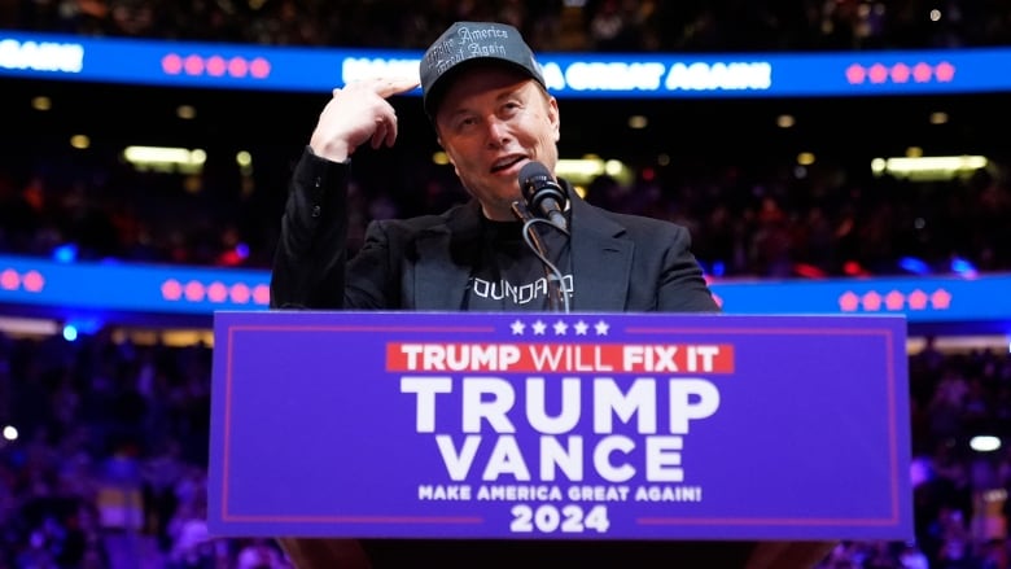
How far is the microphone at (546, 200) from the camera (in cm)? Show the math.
Edge pixels: (524, 165), (566, 231)
Actual size across the line of sight ≈ 11.1 cm
Size in the image = √((566 − 524)² + (231 − 165)²) = 78 px
Focal length ≈ 1460 px
Depth = focal length × actual size ÷ size in the image = 1460 × 11.1 ÷ 78 = 207.8 cm
